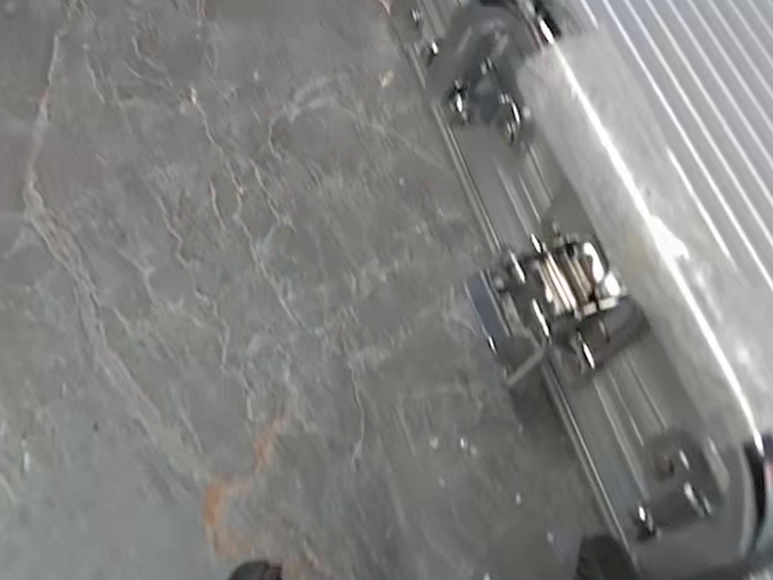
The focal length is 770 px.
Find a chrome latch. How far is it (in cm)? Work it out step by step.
Pixel: (552, 304)
Endpoints: (524, 250), (586, 374)
Span in pixels = √((586 - 524)² + (374 - 250)²) = 139 px
True span ≈ 2.7 cm
Distance = focal length · true span / span in pixels = 770 · 2.7 / 139 = 15.0 cm
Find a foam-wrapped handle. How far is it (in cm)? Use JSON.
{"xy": [742, 352], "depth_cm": 11.0}
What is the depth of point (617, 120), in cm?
12.9
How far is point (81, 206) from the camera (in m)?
0.182
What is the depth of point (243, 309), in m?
0.177
